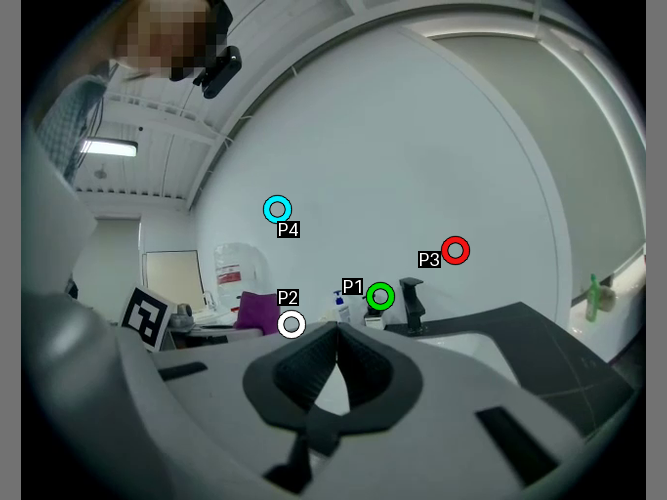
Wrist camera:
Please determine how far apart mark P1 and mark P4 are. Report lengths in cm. 77.0 cm
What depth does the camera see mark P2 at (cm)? 84.0 cm
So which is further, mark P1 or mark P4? Mark P4
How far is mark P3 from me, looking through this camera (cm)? 42.7 cm
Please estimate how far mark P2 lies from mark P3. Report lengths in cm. 92.7 cm
